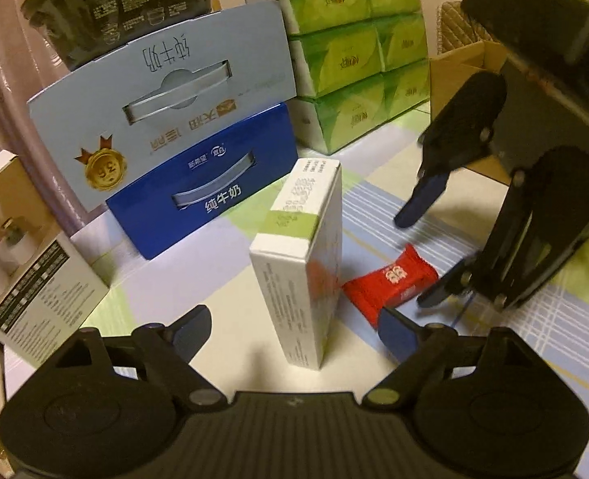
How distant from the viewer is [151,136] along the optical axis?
10.13 inches

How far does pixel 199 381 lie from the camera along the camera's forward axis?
0.066 metres

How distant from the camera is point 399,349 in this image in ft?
0.371

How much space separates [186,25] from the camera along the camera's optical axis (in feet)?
0.724

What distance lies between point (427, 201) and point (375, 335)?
108 millimetres

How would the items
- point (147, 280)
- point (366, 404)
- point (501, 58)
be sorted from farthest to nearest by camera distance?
1. point (501, 58)
2. point (147, 280)
3. point (366, 404)

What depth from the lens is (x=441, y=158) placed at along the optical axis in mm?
187

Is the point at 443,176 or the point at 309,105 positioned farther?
the point at 309,105

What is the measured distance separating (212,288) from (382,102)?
0.356m

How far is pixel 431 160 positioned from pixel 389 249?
3.81 inches

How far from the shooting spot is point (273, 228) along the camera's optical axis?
12.7cm

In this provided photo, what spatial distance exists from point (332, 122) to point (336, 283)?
248 mm

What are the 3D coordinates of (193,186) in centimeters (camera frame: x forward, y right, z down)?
(31.4, -10.9, -5.7)

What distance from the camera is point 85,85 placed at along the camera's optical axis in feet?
0.629

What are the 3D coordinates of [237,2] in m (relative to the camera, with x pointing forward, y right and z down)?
(0.625, -0.155, -0.636)

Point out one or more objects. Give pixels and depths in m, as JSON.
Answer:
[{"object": "candy", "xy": [391, 286], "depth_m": 0.213}]

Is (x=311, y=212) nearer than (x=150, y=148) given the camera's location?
Yes

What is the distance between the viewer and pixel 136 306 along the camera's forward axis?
0.272 metres
